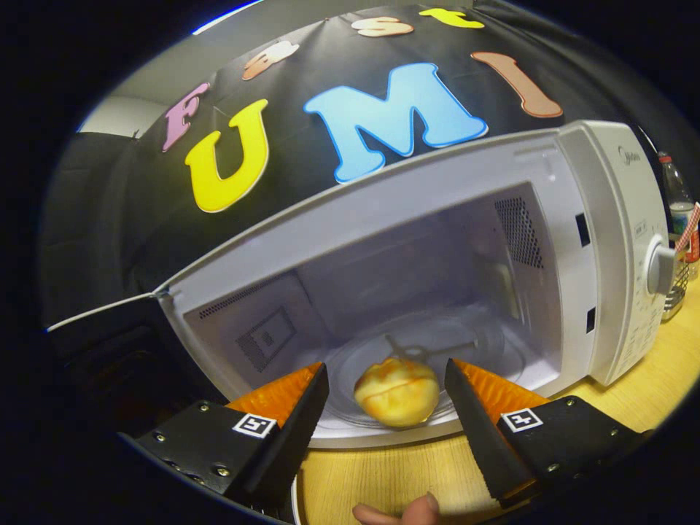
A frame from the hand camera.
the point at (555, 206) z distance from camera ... 100 mm
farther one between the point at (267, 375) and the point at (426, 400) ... The point at (267, 375)
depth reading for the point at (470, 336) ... 246 mm
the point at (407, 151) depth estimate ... 410 mm
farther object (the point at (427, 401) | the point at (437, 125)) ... The point at (437, 125)
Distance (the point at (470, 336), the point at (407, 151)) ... 392 mm
